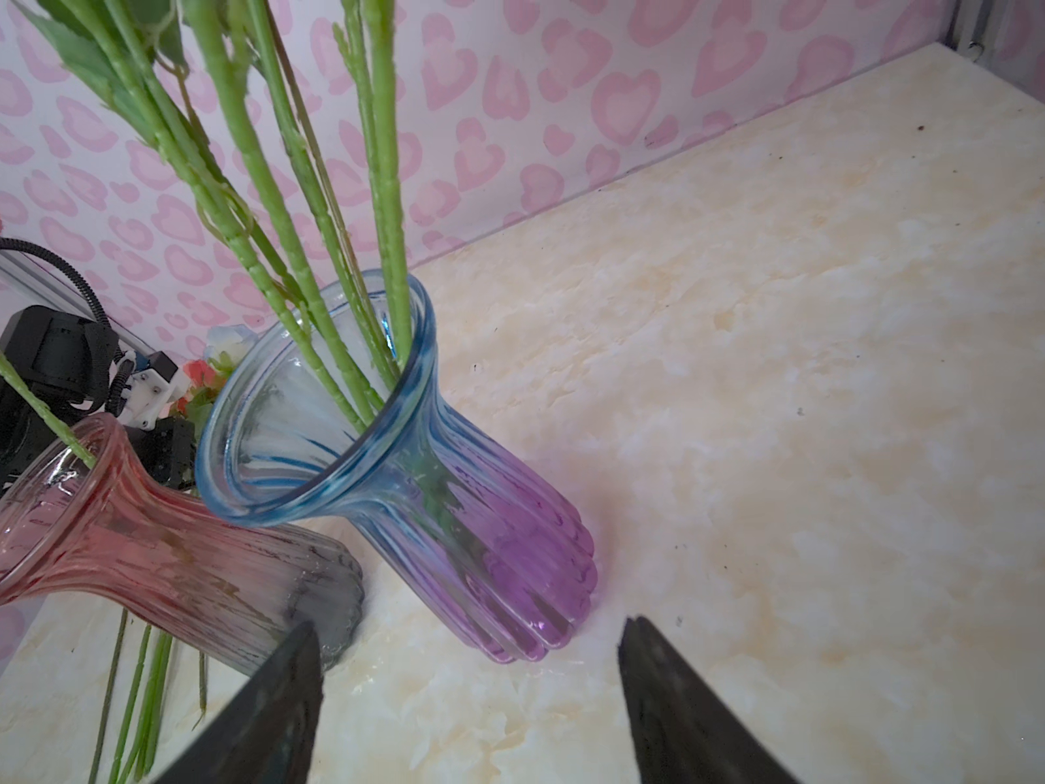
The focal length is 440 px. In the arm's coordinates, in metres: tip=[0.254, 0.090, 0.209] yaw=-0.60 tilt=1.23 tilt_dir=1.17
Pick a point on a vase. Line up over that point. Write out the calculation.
Vase: at (95, 532)
Where the gripper would land: (645, 732)
Error right in the picture: about -0.202 m
Error up in the picture: about 0.067 m
Picture right, in the arm's axes = (cos(yaw), sin(yaw)) = (cos(-0.60), sin(-0.60)) = (0.825, -0.565)
Picture up, in the arm's axes = (-sin(yaw), cos(yaw)) = (0.565, 0.825)
Move = error right * picture right + error up * picture up = -0.202 * (0.825, -0.565) + 0.067 * (0.565, 0.825) = (-0.129, 0.169) m
Goal = tip + move = (0.254, 0.090) + (-0.129, 0.169) = (0.125, 0.259) m
Length of the move = sqrt((-0.129)^2 + 0.169^2) = 0.213 m
Lined up before the move (within 0.02 m)? 0.213 >= 0.02, so no
